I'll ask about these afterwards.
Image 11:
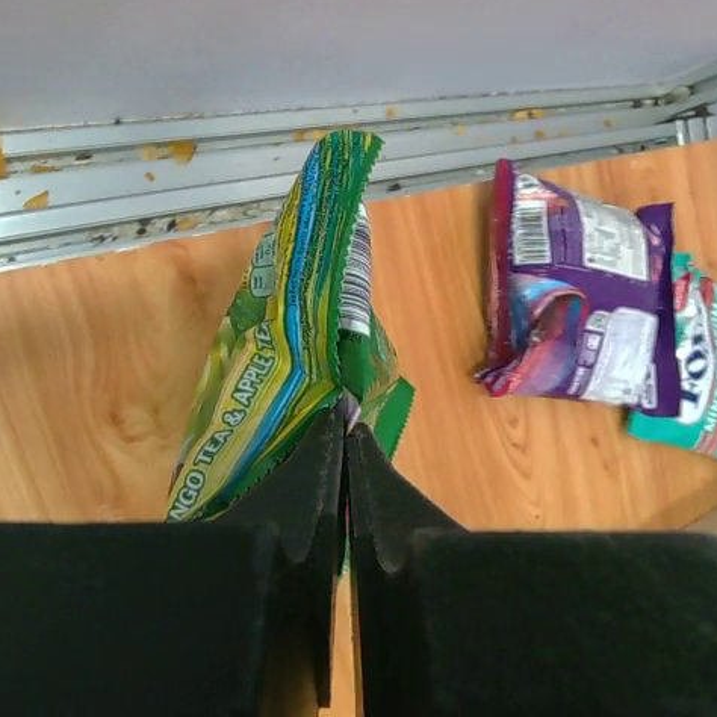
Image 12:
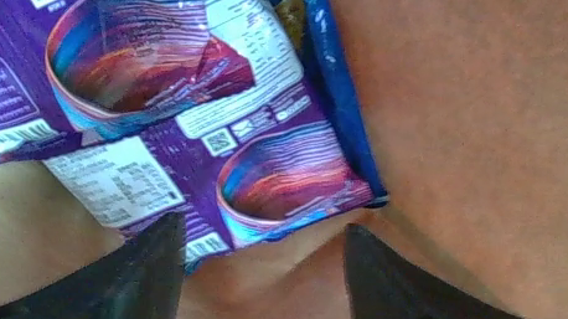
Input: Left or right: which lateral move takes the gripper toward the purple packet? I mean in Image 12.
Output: Left
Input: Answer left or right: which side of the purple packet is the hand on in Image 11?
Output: Left
